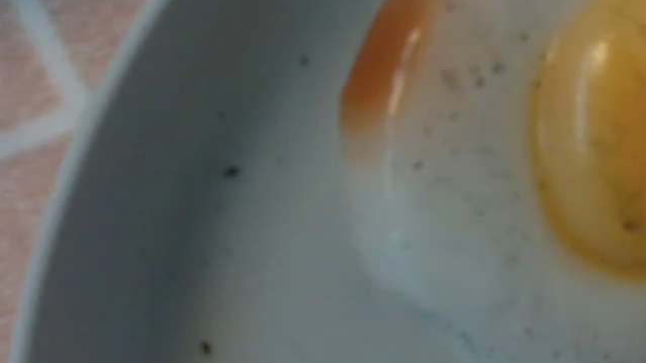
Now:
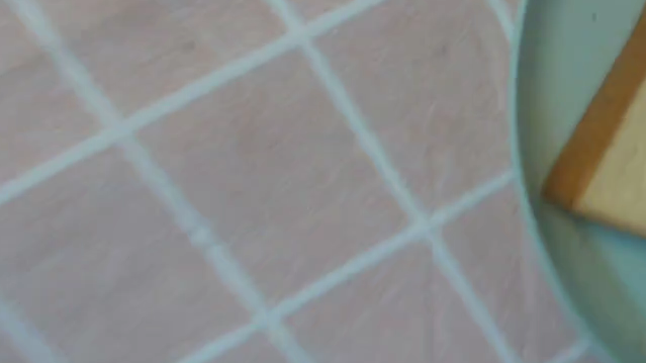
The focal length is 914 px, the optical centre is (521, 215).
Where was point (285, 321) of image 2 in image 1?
out of view
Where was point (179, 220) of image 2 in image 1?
out of view
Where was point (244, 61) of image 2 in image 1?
out of view
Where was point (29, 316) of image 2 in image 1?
out of view
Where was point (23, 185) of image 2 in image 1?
out of view
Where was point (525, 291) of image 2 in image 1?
out of view
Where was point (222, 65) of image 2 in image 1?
out of view
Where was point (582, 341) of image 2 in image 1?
out of view
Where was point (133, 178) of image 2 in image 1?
out of view
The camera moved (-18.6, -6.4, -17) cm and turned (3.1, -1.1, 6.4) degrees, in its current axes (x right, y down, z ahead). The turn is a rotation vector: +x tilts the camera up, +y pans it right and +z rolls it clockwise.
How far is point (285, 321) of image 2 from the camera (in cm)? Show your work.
Match in image 1: out of view, so can't triangulate
Depth by eye ~ 19.9 cm
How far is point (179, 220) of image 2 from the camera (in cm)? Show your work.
Match in image 1: out of view, so can't triangulate
Depth by eye ~ 18.7 cm
